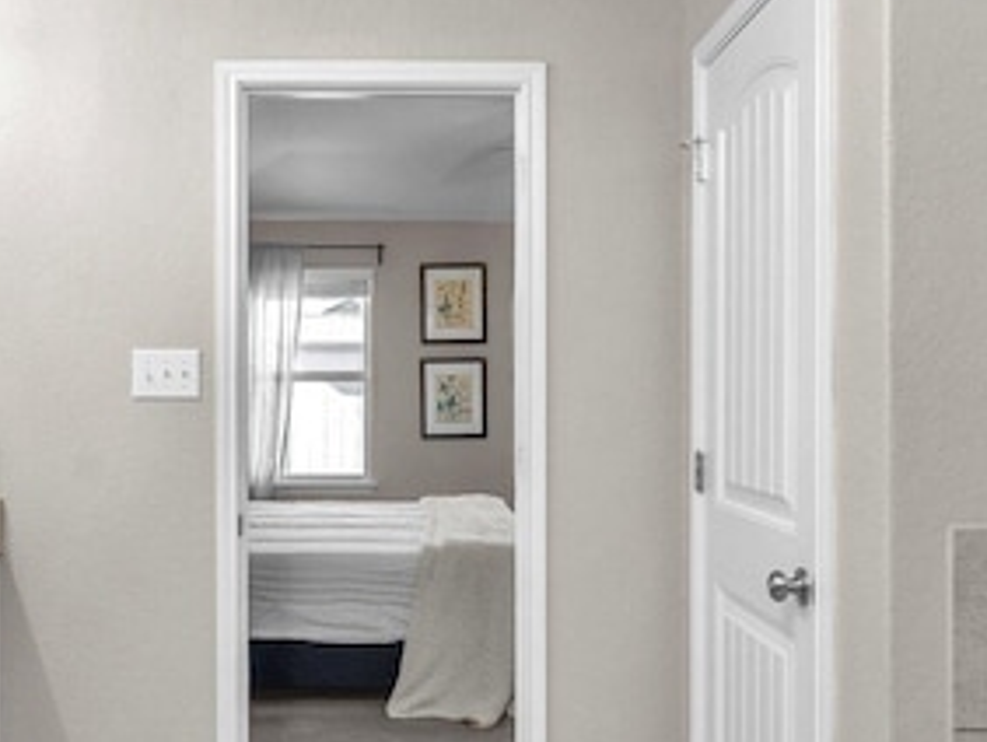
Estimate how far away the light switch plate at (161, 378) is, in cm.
300.6
